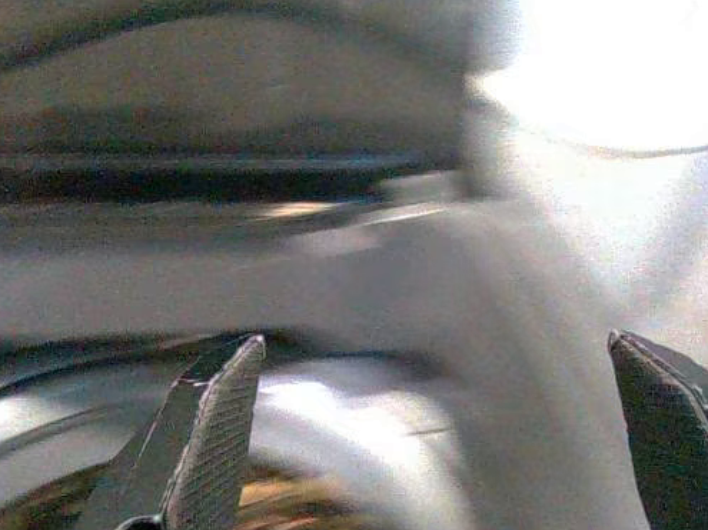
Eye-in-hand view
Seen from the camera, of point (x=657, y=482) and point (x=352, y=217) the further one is point (x=352, y=217).
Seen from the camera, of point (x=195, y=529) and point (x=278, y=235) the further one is point (x=278, y=235).
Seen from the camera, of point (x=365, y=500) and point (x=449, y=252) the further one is point (x=365, y=500).
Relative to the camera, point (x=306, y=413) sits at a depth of 0.388 meters.
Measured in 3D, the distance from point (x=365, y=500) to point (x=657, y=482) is 0.330 meters.
